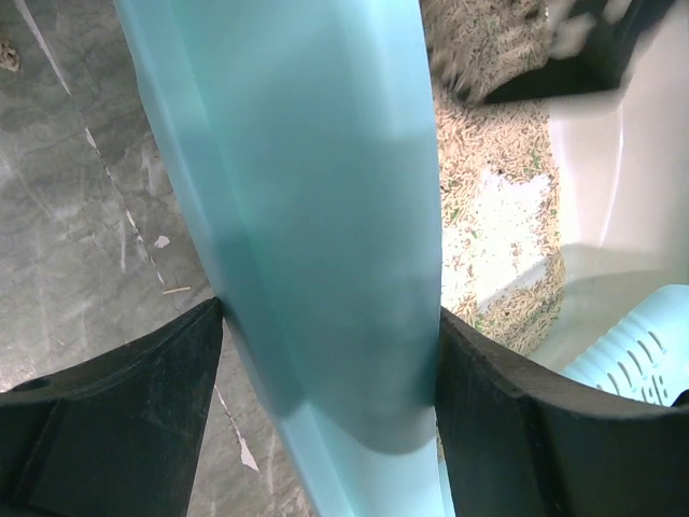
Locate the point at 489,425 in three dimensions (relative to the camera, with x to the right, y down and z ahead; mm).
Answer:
(30, 34, 86)

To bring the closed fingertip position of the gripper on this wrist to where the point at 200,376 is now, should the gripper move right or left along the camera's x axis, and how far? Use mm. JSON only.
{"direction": "left", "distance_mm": 36}

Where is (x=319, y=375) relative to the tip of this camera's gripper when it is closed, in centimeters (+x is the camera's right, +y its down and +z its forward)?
(-0.2, 1.9, -1.4)

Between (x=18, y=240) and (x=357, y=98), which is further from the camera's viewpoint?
(x=18, y=240)

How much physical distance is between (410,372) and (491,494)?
4.4 centimetres

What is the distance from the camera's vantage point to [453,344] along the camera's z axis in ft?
0.368

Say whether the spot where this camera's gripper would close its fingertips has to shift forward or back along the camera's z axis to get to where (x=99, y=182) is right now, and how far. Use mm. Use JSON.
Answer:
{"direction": "forward", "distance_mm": 46}

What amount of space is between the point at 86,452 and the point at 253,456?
0.674ft

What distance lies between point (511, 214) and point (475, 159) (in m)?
0.061

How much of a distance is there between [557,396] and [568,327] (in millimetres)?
353

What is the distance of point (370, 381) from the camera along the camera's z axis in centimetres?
12.5

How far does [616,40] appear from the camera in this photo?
14.4 centimetres

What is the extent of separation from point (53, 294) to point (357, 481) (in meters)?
0.159

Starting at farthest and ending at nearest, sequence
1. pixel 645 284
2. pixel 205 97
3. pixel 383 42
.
pixel 645 284
pixel 205 97
pixel 383 42

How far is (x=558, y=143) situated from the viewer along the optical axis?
34.2 centimetres

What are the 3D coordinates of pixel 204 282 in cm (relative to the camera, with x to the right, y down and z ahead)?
(-7.4, 1.2, 22.6)

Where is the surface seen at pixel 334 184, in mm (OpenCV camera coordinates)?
(-2, -18, 101)

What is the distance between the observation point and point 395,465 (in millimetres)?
142

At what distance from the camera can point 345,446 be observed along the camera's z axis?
5.64 inches

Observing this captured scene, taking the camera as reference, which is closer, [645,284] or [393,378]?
[393,378]

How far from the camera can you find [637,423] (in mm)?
44

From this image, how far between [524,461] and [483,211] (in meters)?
0.270

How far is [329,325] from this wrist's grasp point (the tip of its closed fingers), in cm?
2.7

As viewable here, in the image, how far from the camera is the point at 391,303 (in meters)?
0.112

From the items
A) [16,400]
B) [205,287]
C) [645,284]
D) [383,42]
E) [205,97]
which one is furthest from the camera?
[645,284]

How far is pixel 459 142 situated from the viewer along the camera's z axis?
0.292m

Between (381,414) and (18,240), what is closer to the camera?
(381,414)
